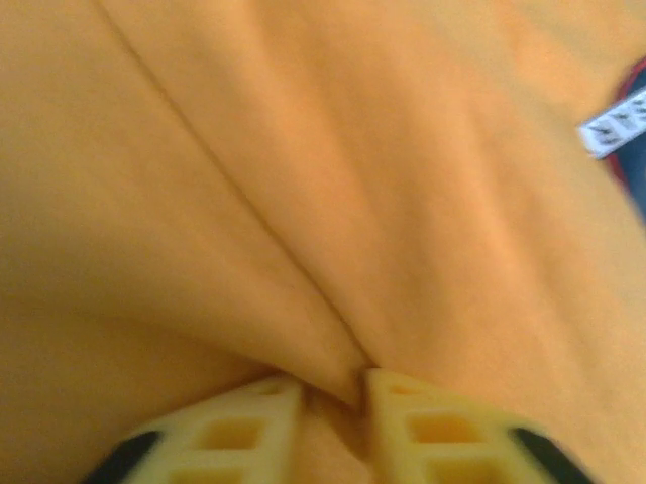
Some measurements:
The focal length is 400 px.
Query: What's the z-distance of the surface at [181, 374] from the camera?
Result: It's roughly 8 centimetres from the lens.
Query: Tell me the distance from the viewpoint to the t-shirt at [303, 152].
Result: Maybe 9 centimetres.
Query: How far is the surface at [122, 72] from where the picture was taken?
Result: Around 7 centimetres.
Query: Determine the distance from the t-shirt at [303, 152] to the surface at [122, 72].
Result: The distance is about 4 centimetres.
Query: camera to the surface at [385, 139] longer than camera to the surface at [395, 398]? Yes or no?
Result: Yes
